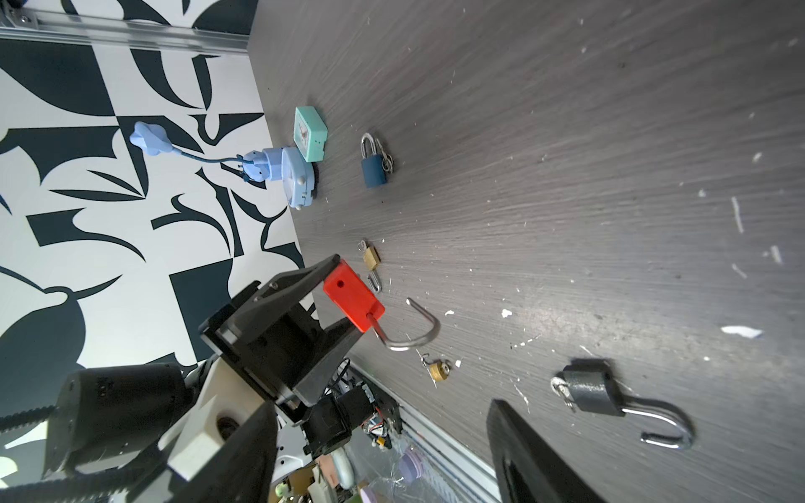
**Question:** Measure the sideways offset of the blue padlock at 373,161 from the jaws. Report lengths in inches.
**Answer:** Approximately 0.4 inches to the left.

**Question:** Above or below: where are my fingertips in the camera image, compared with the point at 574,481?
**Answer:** In the camera image, the fingertips are above the point at 574,481.

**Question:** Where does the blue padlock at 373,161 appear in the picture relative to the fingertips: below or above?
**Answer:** The blue padlock at 373,161 appears above the fingertips in the picture.

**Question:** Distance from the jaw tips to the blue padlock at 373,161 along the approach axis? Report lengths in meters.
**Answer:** 0.300 meters forward.

